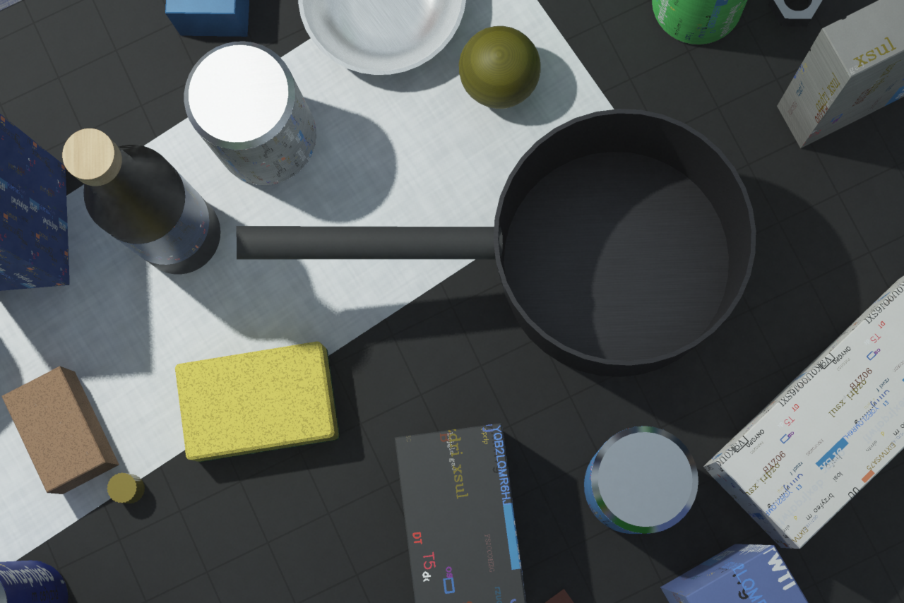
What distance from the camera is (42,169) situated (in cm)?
104.7

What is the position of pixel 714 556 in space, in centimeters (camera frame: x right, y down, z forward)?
(18.0, 17.5, 103.3)

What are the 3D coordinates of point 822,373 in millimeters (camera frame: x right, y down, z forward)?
(241, 47, 982)

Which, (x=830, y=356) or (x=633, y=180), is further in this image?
(x=633, y=180)

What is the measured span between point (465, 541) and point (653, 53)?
0.382 metres

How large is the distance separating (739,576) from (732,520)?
0.172 m

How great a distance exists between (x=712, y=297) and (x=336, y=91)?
0.310 meters

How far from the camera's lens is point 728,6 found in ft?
3.347

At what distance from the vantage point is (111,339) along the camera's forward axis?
108.4 cm

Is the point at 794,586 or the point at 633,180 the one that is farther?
the point at 633,180

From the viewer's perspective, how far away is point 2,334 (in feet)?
3.571

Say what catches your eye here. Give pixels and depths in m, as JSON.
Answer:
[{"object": "sponge", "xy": [256, 402], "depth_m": 1.037}, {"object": "cap", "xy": [126, 488], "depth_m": 1.044}]

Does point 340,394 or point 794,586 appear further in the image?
point 340,394

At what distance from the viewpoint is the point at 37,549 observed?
1064mm

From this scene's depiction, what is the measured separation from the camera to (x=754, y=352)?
3.480ft

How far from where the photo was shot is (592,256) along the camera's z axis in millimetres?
1072

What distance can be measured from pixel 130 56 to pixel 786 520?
0.575 metres

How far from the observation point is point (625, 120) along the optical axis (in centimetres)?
100.8
